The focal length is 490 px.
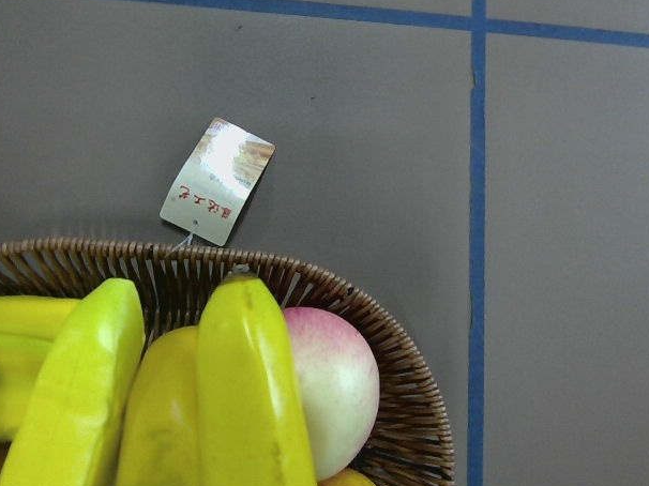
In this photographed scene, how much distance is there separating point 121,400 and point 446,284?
0.200 meters

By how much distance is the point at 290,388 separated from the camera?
0.193 metres

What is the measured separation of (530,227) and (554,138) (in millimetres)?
64

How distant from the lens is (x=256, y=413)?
181 mm

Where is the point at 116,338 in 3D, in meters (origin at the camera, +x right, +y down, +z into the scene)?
(-0.087, 0.040, 0.208)

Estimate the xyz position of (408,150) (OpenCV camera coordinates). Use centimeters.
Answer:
(5.5, -6.0, 32.2)

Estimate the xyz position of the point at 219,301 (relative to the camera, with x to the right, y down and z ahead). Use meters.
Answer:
(-0.042, 0.023, 0.200)

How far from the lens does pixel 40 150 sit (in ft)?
0.986

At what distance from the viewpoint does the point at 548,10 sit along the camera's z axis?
34.0 cm

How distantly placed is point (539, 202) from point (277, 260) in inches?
7.18

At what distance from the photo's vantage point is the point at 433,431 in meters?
0.264

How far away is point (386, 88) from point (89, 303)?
0.722 ft

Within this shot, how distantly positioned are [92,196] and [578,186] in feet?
1.024

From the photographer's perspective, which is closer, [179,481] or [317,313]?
[179,481]

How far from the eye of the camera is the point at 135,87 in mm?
309

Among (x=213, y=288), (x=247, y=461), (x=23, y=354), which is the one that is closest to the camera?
(x=247, y=461)

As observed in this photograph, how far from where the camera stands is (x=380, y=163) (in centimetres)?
31.9

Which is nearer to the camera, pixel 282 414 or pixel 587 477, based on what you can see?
pixel 282 414

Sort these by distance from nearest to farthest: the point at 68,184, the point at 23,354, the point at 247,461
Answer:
the point at 247,461 < the point at 23,354 < the point at 68,184

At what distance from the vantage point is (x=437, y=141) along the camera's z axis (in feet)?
1.063

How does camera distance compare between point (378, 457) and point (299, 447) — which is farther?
point (378, 457)

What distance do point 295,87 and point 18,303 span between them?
199 mm

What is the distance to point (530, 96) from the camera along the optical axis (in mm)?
333
